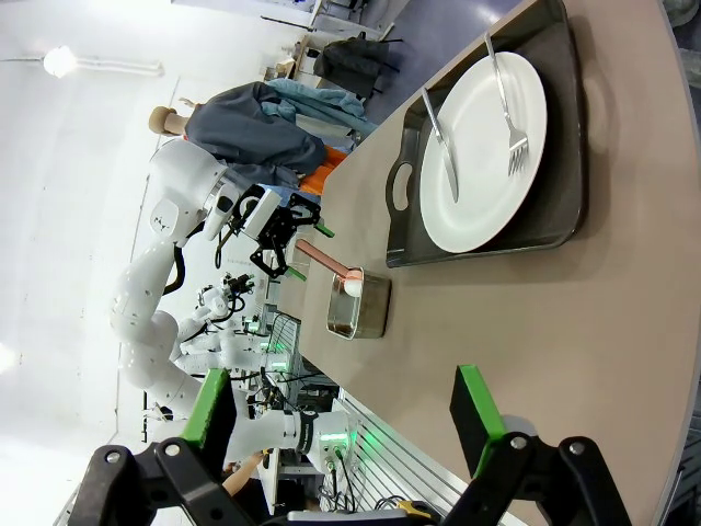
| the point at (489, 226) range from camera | 0.41 m |
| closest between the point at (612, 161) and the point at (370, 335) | the point at (612, 161) |
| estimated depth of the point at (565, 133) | 0.34 m |
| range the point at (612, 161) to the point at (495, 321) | 0.21 m |
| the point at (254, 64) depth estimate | 4.46 m |
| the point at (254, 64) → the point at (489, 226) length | 4.98 m |
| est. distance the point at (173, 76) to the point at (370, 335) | 4.98 m |
